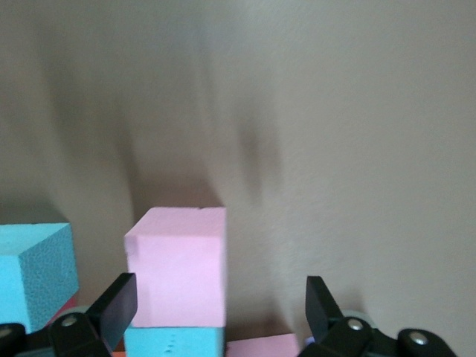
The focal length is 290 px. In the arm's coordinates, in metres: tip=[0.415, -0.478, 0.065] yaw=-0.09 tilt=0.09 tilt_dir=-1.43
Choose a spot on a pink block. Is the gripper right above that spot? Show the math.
Pink block: at (175, 252)
Going straight down, the gripper lands at: (223, 278)
Error right in the picture: about -0.028 m
Error up in the picture: about 0.018 m
Picture right, in the arm's axes = (cos(yaw), sin(yaw)) = (cos(-0.09), sin(-0.09)) = (0.996, -0.090)
Picture up, in the arm's axes = (-sin(yaw), cos(yaw)) = (0.090, 0.996)
Move = error right * picture right + error up * picture up = -0.028 * (0.996, -0.090) + 0.018 * (0.090, 0.996) = (-0.026, 0.020) m
Goal = tip + move = (0.415, -0.478) + (-0.026, 0.020) = (0.389, -0.458) m
Length of the move = sqrt((-0.026)^2 + 0.020^2) = 0.033 m
Lined up (within 0.02 m)? 0.033 >= 0.02, so no
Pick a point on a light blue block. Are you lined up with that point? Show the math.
Light blue block: at (39, 275)
Going straight down, the gripper lands at: (223, 278)
Error right in the picture: about -0.125 m
Error up in the picture: about -0.004 m
Picture right, in the arm's axes = (cos(yaw), sin(yaw)) = (cos(-0.09), sin(-0.09)) = (0.996, -0.090)
Picture up, in the arm's axes = (-sin(yaw), cos(yaw)) = (0.090, 0.996)
Move = error right * picture right + error up * picture up = -0.125 * (0.996, -0.090) + (-0.004) * (0.090, 0.996) = (-0.125, 0.007) m
Goal = tip + move = (0.415, -0.478) + (-0.125, 0.007) = (0.290, -0.471) m
Length of the move = sqrt((-0.125)^2 + 0.007^2) = 0.125 m
Lined up (within 0.02 m)? 0.125 >= 0.02, so no
